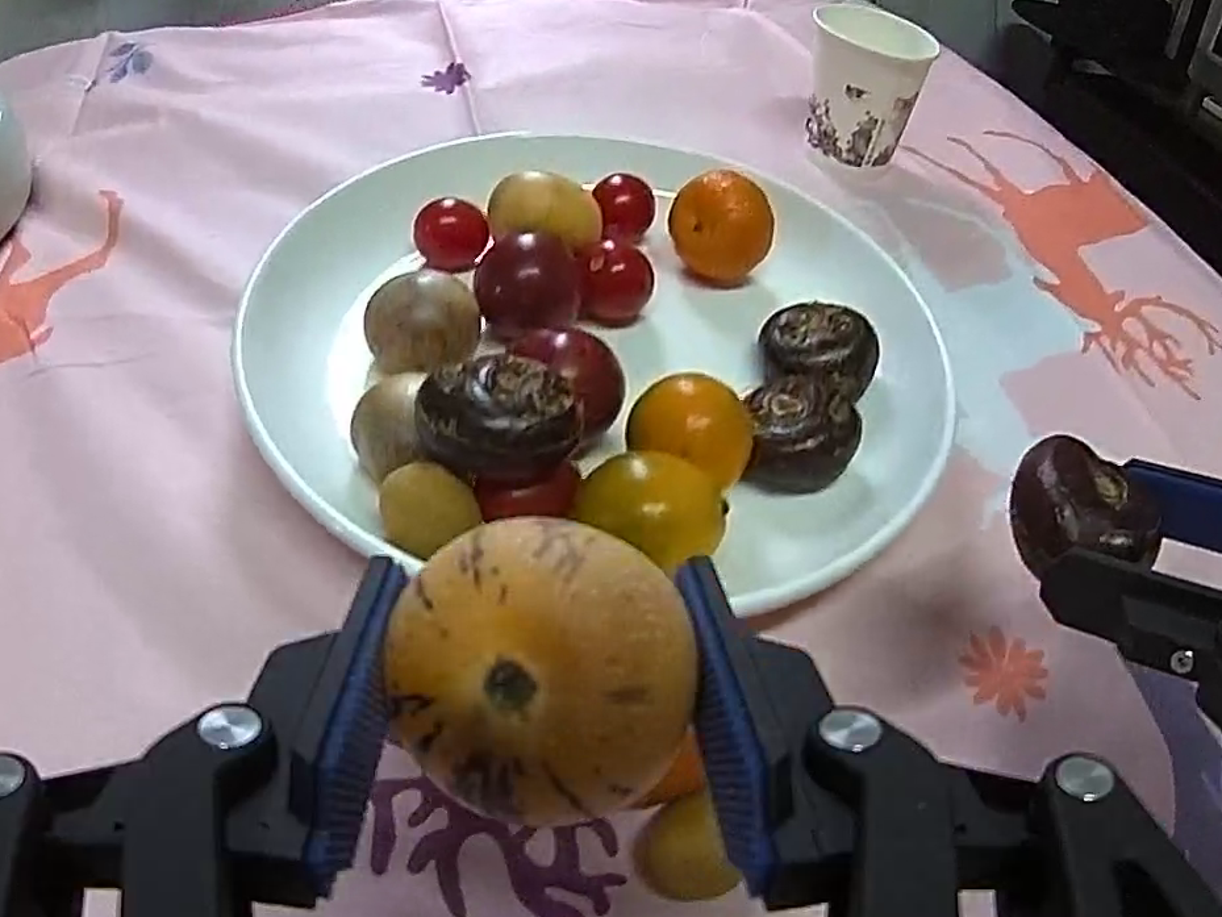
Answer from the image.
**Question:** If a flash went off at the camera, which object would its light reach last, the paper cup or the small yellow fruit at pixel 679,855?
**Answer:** the paper cup

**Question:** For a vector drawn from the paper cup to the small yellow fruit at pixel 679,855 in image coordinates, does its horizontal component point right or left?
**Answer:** left

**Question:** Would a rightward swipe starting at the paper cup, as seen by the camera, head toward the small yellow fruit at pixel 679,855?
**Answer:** no

